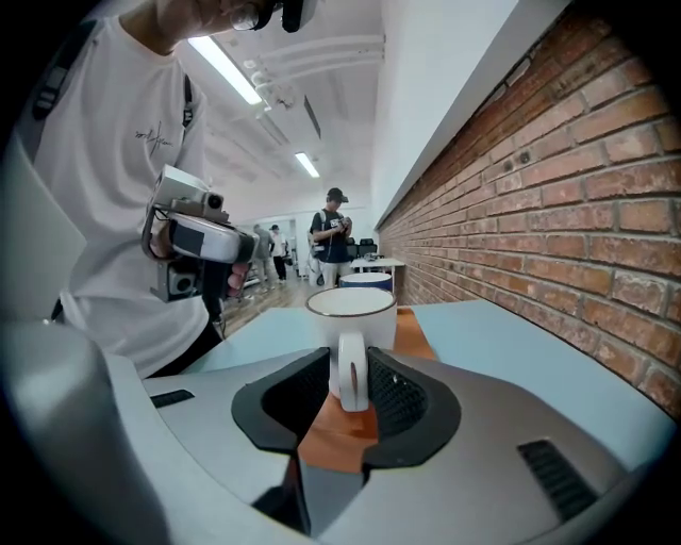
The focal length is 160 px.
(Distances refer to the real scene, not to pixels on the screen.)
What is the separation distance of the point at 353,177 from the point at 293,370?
486.9 cm

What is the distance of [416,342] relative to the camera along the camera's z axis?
203 mm

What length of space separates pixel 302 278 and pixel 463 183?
489.9cm

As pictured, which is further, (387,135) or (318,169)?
(318,169)

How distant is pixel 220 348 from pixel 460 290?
0.89 meters

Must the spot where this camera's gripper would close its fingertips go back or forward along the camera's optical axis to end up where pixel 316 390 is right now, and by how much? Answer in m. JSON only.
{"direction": "back", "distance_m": 0.021}

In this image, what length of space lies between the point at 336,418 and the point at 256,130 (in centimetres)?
350.4

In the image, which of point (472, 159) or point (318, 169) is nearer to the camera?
point (472, 159)

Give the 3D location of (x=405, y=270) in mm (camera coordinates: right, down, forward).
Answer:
(608, 7, 1626)

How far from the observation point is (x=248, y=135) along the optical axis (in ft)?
6.84

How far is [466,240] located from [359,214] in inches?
162.56

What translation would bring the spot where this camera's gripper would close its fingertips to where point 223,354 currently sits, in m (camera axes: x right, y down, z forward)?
(-0.269, 0.136, 0.176)

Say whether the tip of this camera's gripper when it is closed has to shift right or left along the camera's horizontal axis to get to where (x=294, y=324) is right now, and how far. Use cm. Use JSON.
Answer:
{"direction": "left", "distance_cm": 14.7}

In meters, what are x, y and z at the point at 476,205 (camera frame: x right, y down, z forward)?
(0.488, -0.244, 0.493)

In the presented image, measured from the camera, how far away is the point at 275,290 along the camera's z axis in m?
3.96

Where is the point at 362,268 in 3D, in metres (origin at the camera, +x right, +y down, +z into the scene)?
(0.156, -0.015, 1.697)

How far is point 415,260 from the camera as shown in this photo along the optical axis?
4.244 feet

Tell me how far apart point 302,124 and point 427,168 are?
89.52 inches

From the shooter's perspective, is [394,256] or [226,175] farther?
[226,175]

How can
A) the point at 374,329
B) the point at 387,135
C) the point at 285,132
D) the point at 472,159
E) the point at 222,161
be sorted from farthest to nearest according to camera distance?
the point at 222,161
the point at 285,132
the point at 387,135
the point at 472,159
the point at 374,329

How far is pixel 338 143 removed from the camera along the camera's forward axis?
2709 mm

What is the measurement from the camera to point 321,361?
0.09m

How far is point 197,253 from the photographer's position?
101 millimetres

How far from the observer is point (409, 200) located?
1.35m

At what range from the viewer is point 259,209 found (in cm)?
424.5

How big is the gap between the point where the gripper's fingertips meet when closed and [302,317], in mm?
411

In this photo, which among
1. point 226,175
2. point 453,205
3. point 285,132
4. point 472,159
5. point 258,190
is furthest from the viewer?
point 258,190
